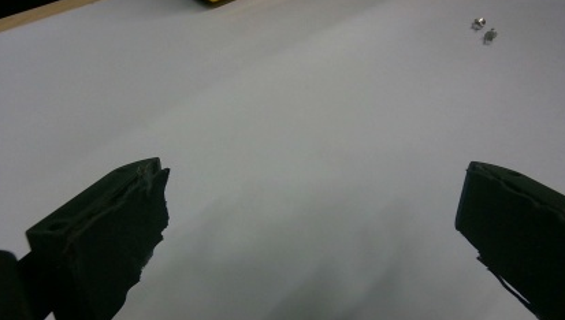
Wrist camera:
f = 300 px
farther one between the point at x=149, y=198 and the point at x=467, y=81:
The point at x=467, y=81.
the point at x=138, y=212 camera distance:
7.2 centimetres.
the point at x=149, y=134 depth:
20.7 centimetres.
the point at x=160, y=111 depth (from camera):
22.2 centimetres.
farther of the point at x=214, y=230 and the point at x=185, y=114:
The point at x=185, y=114.
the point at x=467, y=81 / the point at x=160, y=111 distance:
23.6 centimetres.
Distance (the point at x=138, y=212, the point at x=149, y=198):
0.5 centimetres.
